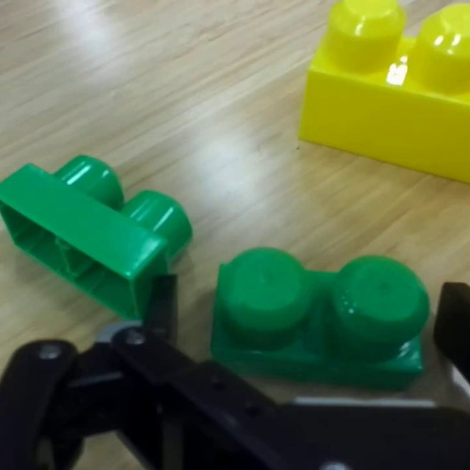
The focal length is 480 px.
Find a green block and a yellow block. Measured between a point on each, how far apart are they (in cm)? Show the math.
Green block: pixel (318, 326), depth ≈ 13.8 cm
Yellow block: pixel (442, 130), depth ≈ 17.5 cm
Gap in the image plane ≈ 8.3 cm
Depth gap = 17.5 - 13.8 = 3.7 cm
Distance = √(gap in the image plane² + depth gap²) = √(8.3² + 3.7²) = 9.1 cm
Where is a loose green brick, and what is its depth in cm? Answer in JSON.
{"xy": [87, 228], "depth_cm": 15.0}
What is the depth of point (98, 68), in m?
0.237
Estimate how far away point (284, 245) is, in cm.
17.8
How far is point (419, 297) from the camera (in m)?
0.124
